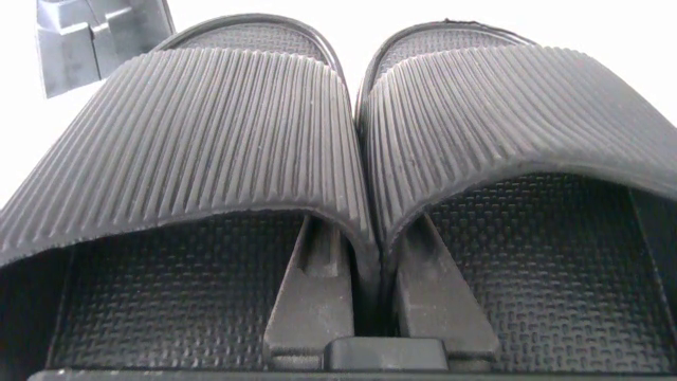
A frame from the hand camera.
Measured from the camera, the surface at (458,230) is 10 cm away.
